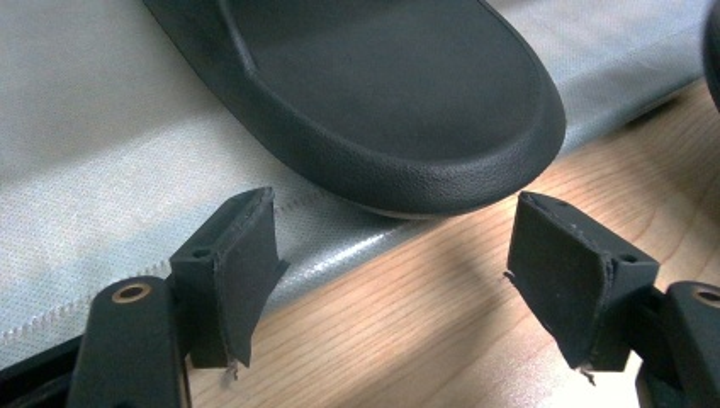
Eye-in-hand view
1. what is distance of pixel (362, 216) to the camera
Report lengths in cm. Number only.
11.6
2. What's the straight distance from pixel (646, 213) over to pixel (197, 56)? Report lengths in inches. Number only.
6.2
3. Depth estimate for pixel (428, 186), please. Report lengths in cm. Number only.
8.7
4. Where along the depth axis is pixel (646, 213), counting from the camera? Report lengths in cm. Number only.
12.5
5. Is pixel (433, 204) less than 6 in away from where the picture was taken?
yes
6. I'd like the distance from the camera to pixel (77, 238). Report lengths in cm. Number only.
11.2
